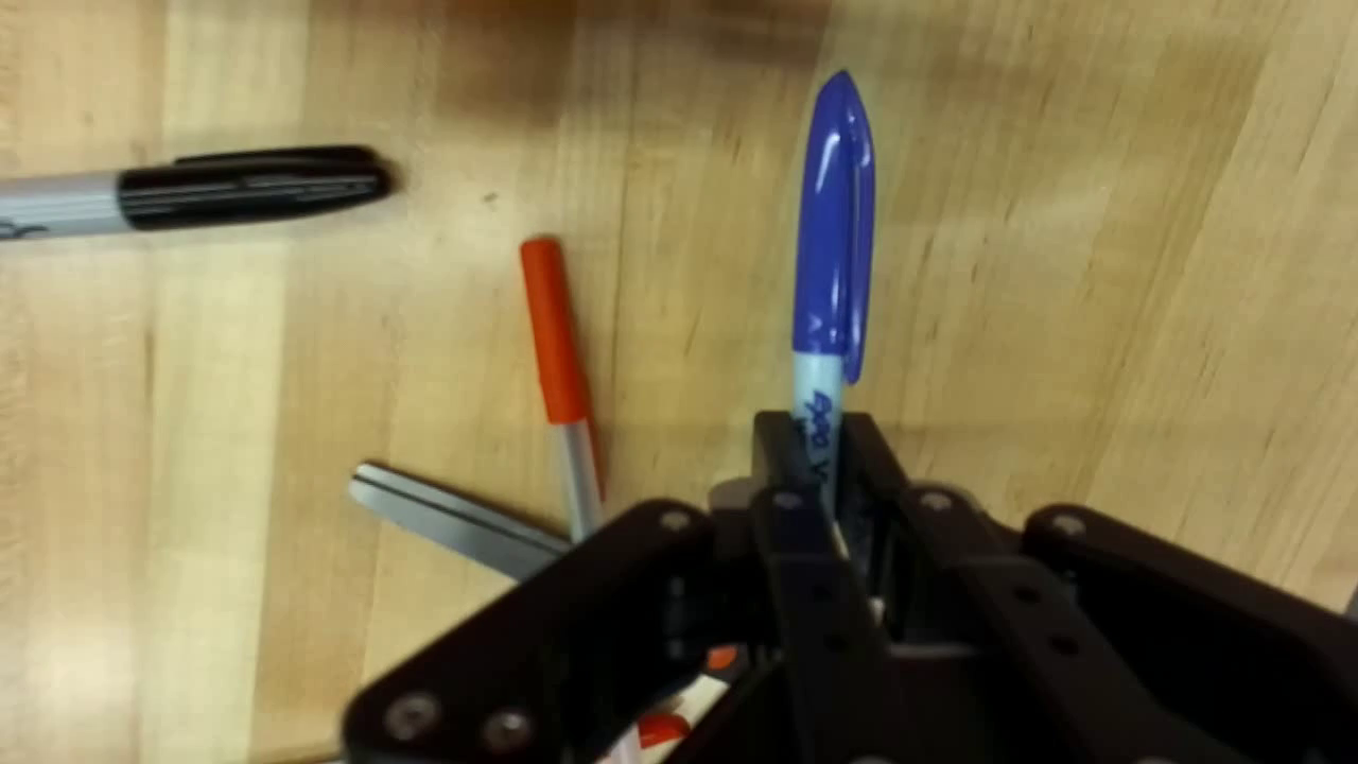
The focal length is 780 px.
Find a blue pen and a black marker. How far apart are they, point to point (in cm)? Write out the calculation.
Blue pen: at (833, 233), depth ≈ 14.7 cm
Black marker: at (256, 189), depth ≈ 15.5 cm
Offset in the image plane ≈ 11.4 cm
Depth offset = 15.5 - 14.7 = 0.8 cm
Distance = sqrt(offset in the image plane^2 + depth offset^2) = sqrt(11.4^2 + 0.8^2) = 11.4 cm
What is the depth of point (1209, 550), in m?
0.226
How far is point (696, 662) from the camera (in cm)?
12.2
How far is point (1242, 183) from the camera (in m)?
0.194
